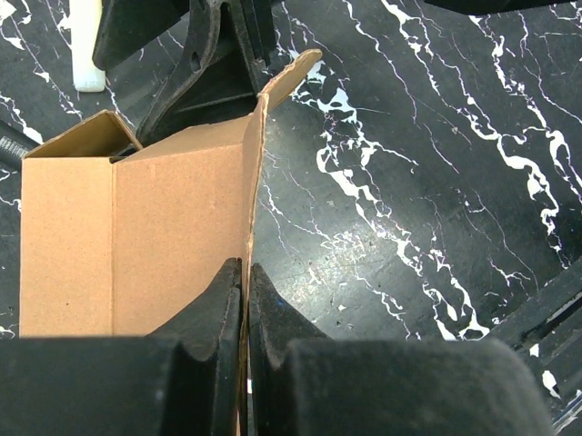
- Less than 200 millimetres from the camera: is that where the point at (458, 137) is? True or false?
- False.
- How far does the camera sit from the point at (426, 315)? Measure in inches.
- It's 13.7 inches away.
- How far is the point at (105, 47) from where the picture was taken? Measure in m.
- 0.240 metres.
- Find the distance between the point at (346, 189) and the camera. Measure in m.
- It's 0.340 metres away.
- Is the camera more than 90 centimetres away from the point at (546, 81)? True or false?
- False.
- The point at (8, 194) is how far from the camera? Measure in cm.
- About 27.7 centimetres from the camera.
